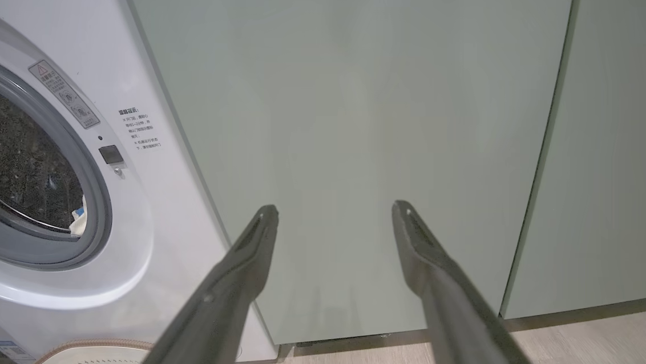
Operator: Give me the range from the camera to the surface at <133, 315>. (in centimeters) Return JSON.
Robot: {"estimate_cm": 48.3}
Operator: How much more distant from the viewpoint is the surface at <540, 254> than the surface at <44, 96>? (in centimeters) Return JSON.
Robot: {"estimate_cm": 9.7}
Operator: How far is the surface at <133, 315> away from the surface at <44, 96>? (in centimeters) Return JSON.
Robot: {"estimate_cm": 36.6}
